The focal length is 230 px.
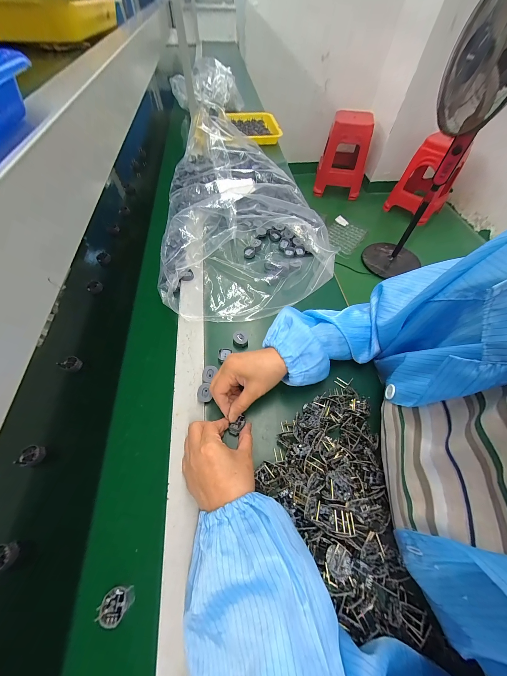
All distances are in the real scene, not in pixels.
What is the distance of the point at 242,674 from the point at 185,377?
30.7 cm

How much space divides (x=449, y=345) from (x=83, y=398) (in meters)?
0.58

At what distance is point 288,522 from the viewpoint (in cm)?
23.8

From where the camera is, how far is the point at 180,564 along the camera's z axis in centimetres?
26.8

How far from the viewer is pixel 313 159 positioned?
214.0 cm

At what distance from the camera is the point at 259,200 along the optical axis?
518mm

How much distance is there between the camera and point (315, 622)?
185 mm

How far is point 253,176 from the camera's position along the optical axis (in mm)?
628

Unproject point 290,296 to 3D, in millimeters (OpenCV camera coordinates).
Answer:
(77, -87, 479)

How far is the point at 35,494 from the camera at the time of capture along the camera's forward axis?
0.40 m

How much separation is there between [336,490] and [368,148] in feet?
8.39

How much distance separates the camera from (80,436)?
45.8 cm

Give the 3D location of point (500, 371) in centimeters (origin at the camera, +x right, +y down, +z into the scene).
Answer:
(19.7, 2.7, 18.4)

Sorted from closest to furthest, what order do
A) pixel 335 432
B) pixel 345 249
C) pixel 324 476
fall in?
pixel 324 476 → pixel 335 432 → pixel 345 249

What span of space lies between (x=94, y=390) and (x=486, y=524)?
571mm

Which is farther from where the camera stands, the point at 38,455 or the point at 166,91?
the point at 166,91

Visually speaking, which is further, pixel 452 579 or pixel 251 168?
pixel 251 168

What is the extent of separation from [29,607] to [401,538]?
0.53 m

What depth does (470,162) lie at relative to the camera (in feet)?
5.34

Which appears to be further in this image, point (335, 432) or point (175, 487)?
point (335, 432)

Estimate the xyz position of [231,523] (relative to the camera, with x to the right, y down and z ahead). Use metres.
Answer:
(-0.022, 0.180, 0.226)

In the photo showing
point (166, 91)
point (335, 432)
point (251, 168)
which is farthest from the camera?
point (166, 91)

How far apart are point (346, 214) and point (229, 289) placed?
220.8cm
